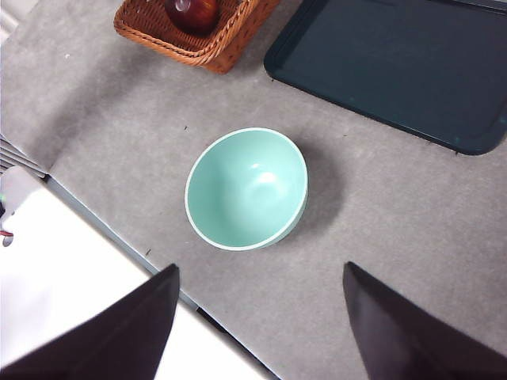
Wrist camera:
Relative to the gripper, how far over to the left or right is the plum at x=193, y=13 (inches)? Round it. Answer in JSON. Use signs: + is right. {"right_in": -3}
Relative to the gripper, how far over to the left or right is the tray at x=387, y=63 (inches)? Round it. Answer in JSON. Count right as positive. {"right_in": 5}
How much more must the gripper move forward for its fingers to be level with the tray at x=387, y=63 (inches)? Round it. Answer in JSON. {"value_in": 12}
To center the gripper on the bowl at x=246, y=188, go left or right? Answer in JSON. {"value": "left"}
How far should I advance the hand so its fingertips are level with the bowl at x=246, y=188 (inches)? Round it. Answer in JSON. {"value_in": 10}
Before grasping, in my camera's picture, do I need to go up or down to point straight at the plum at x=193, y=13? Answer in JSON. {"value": "up"}
